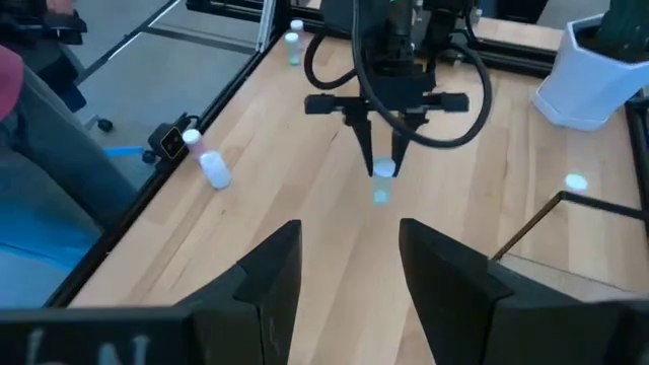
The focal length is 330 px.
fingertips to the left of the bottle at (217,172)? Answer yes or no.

no

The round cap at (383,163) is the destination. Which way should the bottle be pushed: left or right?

right

